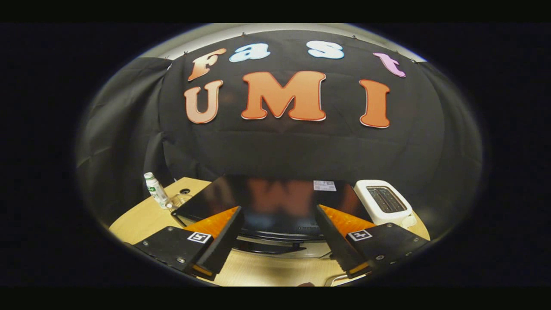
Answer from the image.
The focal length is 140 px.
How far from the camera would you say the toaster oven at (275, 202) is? 25 cm
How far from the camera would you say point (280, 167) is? 66 cm
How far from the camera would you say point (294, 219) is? 20 cm
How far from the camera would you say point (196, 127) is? 67 cm
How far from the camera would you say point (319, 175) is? 63 cm
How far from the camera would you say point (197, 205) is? 22 cm
